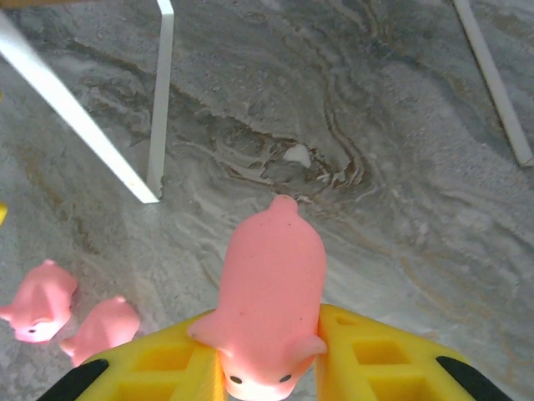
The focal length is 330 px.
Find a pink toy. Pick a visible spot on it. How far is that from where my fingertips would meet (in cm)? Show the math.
Where the fingertips would meet: pixel (271, 324), depth ~ 9.3 cm
Pink toy: pixel (37, 312), depth ~ 19.1 cm
Ahead = object depth - fingertip depth = 19.1 - 9.3 = 9.8 cm
Right of the fingertips ~ -13.7 cm
Down from the fingertips ~ 3.1 cm
Total distance = sqrt(ahead**2 + right**2 + down**2) = sqrt(9.8**2 + (-13.7)**2 + 3.1**2) = 17.1 cm
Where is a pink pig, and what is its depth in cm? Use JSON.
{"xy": [112, 323], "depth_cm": 18.7}
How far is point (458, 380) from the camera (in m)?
0.056
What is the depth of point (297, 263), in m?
0.080
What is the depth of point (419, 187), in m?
0.239
